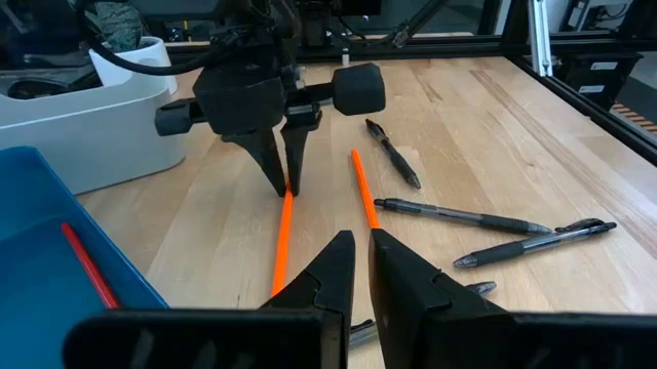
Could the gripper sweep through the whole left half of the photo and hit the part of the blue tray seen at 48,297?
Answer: yes
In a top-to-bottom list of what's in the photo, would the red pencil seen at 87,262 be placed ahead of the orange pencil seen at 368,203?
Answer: no
